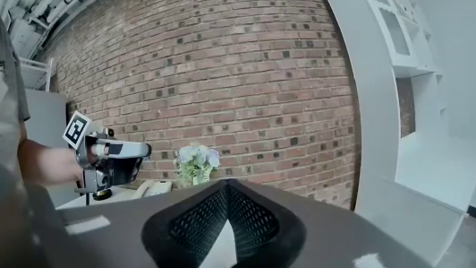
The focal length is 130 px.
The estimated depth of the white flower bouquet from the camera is forty-six centimetres.
